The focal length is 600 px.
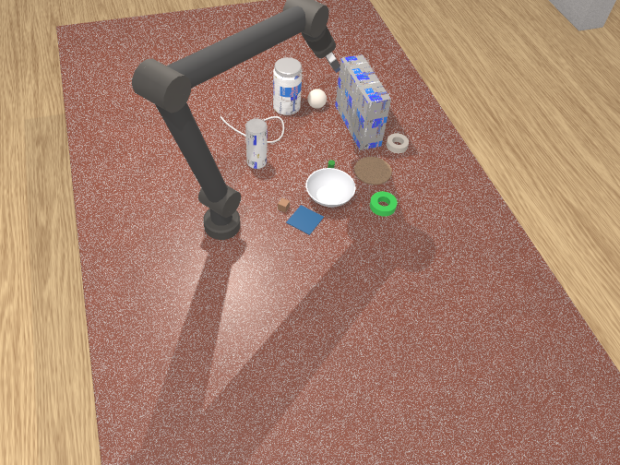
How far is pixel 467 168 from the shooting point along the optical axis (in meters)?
1.627

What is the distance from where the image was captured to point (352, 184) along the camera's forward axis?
151.9 cm

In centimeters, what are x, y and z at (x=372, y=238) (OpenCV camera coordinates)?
(15.1, 1.4, 145.9)

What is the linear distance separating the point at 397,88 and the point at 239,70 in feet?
1.587

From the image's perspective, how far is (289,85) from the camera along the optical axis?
162.8 centimetres

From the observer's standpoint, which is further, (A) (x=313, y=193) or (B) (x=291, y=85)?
(B) (x=291, y=85)

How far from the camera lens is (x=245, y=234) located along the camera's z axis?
1.442 m

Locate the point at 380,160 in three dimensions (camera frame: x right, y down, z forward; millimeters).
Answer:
(190, -193, 1620)

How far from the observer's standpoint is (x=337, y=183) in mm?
1551

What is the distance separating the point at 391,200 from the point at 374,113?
0.233 m

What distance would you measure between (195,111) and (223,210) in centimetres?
49.1

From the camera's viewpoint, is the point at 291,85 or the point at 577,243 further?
the point at 577,243

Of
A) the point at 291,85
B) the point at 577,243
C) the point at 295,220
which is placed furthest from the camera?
the point at 577,243

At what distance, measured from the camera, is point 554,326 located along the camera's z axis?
4.387 feet

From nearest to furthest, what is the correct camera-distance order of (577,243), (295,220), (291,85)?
(295,220) < (291,85) < (577,243)

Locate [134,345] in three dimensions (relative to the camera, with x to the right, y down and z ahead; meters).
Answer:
(-0.367, 0.236, 1.245)

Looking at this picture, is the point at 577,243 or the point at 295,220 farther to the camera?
the point at 577,243

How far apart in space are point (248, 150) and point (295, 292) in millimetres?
411

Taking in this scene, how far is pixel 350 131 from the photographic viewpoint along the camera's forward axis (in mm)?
1683

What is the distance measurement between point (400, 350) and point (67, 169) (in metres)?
1.710

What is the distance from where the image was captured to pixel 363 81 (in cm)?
156.7

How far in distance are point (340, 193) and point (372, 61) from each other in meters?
0.581

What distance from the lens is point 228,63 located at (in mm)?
1072
